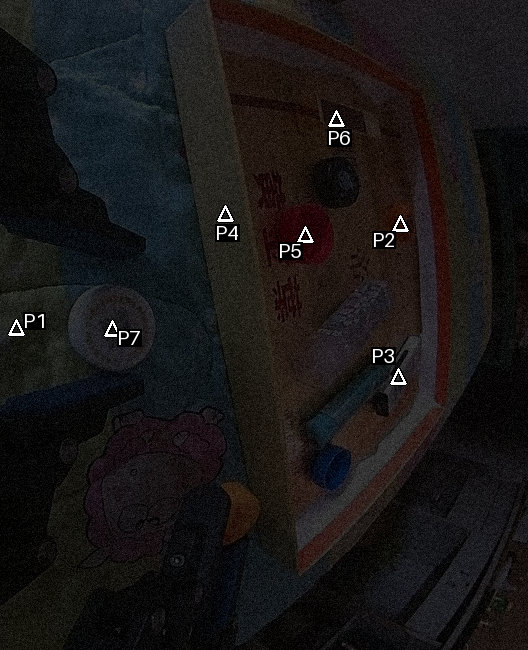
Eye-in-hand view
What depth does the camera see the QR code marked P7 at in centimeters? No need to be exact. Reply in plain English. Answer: In camera coordinates, the QR code marked P7 has a depth of 11cm.
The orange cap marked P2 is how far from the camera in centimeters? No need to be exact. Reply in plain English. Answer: The z-distance from the camera to the orange cap marked P2 is 25cm.
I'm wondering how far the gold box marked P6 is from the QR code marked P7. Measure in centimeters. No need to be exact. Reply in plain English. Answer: Taking depth into account, the QR code marked P7 and the gold box marked P6 are 16cm apart.
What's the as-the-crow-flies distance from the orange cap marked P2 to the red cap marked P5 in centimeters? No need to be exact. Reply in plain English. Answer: The red cap marked P5 lies at a distance from the orange cap marked P2 of about 11cm.
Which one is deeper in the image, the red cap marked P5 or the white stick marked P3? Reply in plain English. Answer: Comparing how far the white stick marked P3 and the red cap marked P5 are from the camera, the farther is the white stick.
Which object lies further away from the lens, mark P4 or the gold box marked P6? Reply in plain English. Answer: Between mark P4 and the gold box marked P6, the object deeper in the scene is the gold box marked P6.
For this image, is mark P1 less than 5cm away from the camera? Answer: No.
